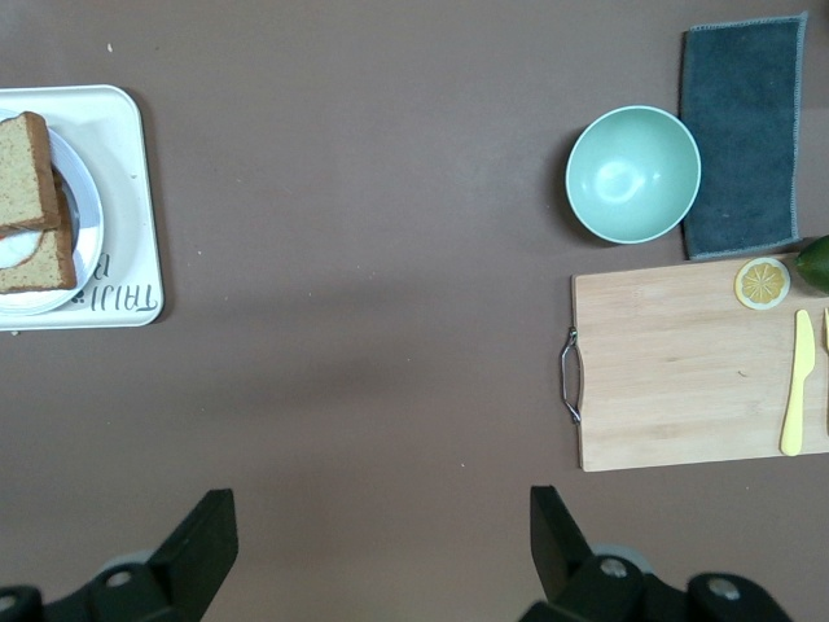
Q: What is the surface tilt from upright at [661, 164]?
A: 48 degrees
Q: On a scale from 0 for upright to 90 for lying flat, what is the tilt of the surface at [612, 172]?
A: 83 degrees
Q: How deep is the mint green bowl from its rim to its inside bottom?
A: 3.9 cm
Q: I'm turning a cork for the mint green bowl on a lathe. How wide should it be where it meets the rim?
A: 12.1 cm
